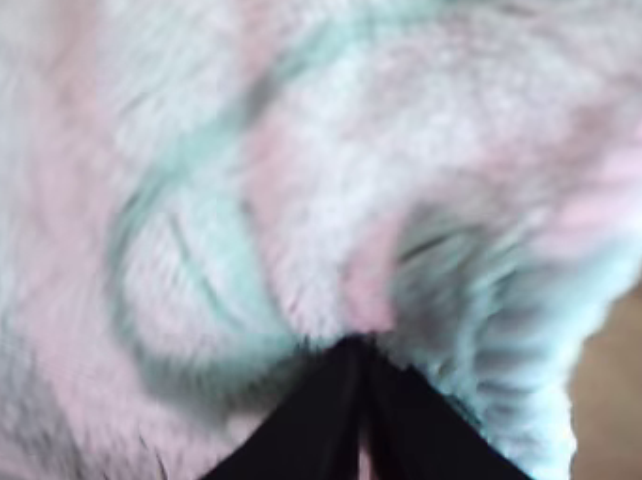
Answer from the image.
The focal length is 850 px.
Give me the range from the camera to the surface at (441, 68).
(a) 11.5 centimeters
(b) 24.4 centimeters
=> a
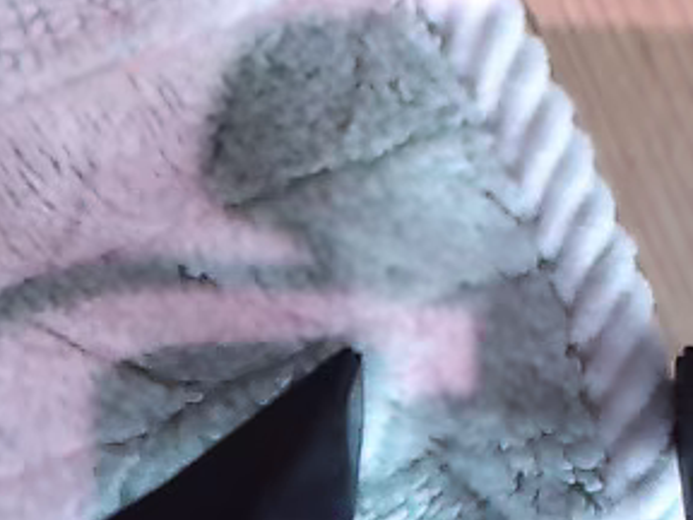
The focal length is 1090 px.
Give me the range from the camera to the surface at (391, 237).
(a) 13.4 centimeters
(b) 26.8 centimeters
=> a
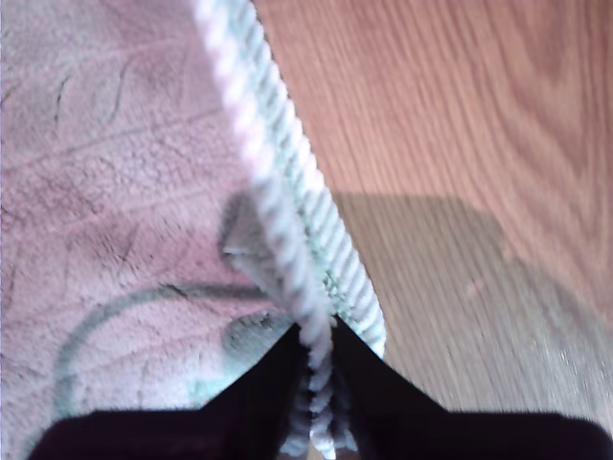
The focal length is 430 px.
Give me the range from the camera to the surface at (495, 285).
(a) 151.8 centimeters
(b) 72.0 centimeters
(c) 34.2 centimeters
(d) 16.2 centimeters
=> d
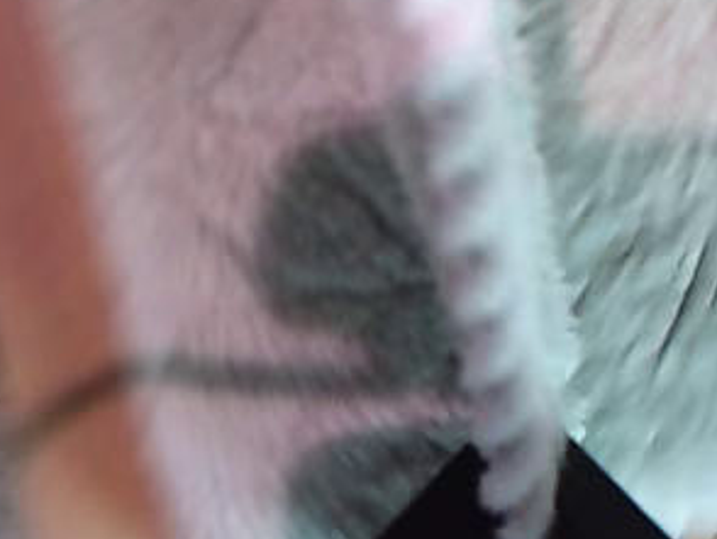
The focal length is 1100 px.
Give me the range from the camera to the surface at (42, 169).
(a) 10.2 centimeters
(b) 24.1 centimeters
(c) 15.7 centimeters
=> c
